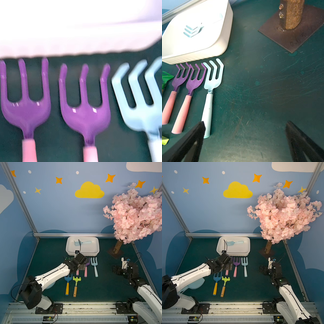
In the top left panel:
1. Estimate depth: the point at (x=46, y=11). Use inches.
11 in
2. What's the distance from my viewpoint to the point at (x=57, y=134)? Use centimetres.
22 cm
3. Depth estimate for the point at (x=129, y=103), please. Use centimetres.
26 cm
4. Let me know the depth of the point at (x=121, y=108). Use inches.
10 in
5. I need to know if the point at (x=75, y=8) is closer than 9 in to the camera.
No
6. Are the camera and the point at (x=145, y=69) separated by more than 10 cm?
Yes
